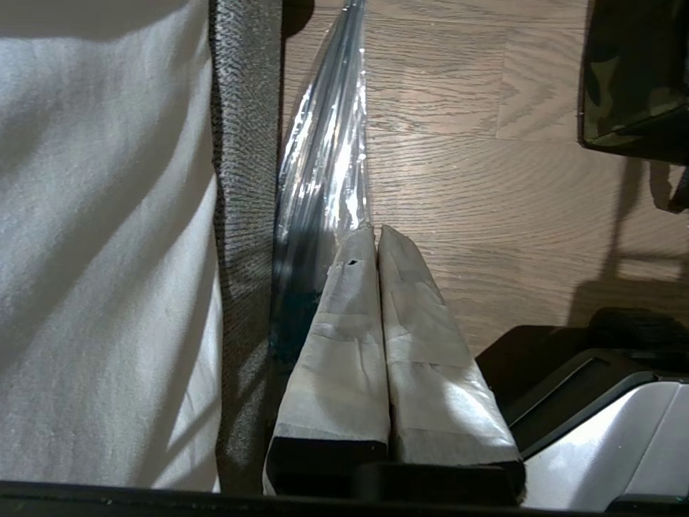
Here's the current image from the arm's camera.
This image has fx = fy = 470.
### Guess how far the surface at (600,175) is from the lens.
Maybe 58.7 centimeters.

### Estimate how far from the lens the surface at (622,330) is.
57.0 centimeters or so.

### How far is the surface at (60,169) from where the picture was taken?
Around 11.6 centimeters.

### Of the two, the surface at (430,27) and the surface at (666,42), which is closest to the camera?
Should be the surface at (666,42).

